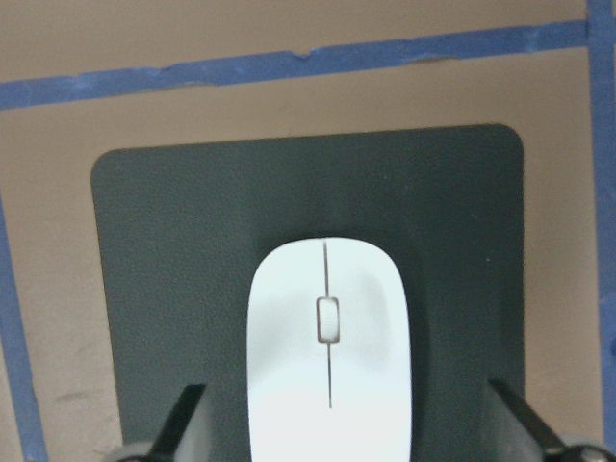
- gripper centering move for the mouse @ (328, 346): left: 0.5 centimetres and up: 1.6 centimetres
